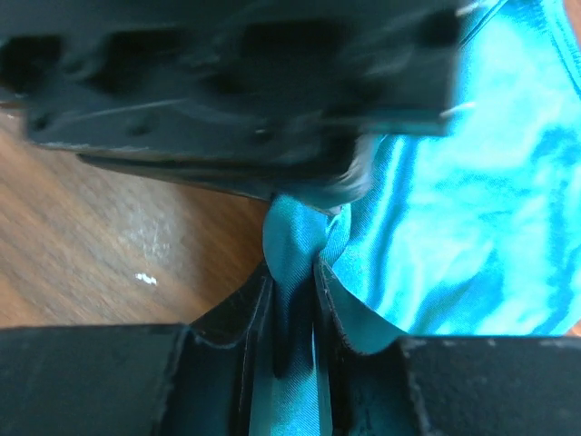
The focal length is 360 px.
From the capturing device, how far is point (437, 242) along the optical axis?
17.2 cm

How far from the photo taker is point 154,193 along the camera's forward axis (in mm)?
136

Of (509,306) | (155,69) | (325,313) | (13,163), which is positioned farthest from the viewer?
(509,306)

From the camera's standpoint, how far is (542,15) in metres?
0.158

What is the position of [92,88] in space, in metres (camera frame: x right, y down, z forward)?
(-0.031, -0.021, 0.054)

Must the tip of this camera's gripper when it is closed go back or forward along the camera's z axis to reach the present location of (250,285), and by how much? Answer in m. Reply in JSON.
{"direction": "back", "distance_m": 0.037}

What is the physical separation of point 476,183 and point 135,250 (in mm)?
155

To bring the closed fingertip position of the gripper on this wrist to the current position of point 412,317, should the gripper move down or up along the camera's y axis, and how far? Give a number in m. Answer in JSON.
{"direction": "down", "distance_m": 0.028}

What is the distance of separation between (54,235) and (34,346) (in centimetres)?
11.8

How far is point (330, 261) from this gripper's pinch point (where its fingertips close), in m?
0.016

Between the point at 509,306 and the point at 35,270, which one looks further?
the point at 509,306

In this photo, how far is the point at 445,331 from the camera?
181 mm

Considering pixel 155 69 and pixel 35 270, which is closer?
pixel 155 69

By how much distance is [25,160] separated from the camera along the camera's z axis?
12.4 cm

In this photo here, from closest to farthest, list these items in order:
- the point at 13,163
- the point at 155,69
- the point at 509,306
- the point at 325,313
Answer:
the point at 155,69
the point at 325,313
the point at 13,163
the point at 509,306

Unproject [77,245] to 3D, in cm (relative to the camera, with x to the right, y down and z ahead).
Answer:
(-8.3, 0.8, 13.4)

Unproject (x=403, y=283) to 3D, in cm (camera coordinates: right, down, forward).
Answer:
(5.0, 2.9, 17.0)

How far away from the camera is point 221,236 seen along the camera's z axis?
0.478ft

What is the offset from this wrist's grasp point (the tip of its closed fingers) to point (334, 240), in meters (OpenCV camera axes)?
(0.017, -0.011, 0.002)

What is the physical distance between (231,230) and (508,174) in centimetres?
13.6

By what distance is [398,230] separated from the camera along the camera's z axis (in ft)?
0.540

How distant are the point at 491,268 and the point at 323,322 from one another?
0.134 meters

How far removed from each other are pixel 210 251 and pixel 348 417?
0.098m

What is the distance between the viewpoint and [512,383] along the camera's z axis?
3.1 cm

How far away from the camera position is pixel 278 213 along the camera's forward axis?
0.426 feet

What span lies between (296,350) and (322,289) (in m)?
0.029

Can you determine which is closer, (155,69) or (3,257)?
(155,69)
